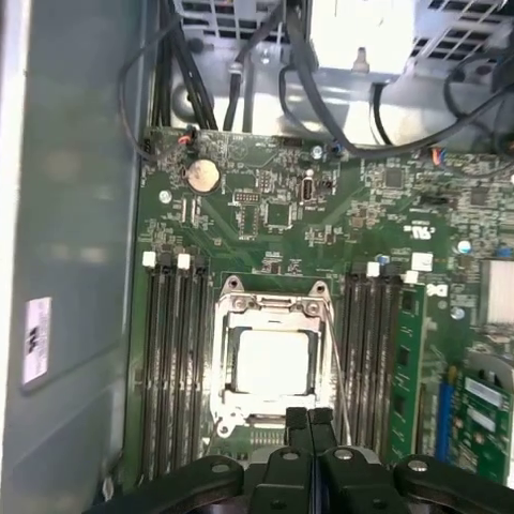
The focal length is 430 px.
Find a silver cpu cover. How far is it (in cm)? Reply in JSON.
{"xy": [271, 363], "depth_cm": 26.4}
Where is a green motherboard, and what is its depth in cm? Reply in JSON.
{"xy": [378, 245], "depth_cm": 27.7}
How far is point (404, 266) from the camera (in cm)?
27.8
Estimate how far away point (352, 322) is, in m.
0.27
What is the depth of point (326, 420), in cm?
14.4
